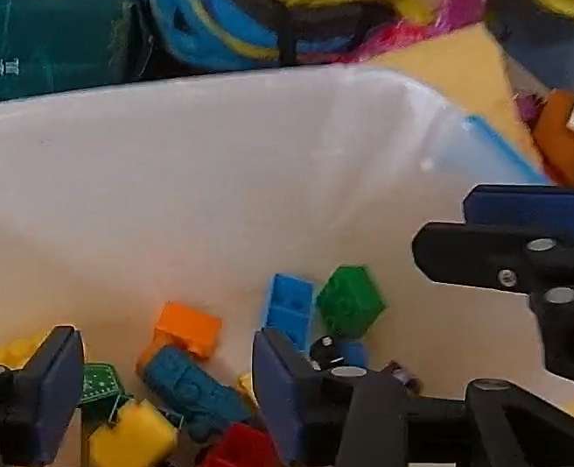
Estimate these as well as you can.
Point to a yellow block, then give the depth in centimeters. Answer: x=129, y=442, 25 cm
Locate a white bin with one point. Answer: x=167, y=131
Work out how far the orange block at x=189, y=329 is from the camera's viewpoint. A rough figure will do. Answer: That's 32 cm.
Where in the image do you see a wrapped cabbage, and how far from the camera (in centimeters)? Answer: There isn't a wrapped cabbage in this view.
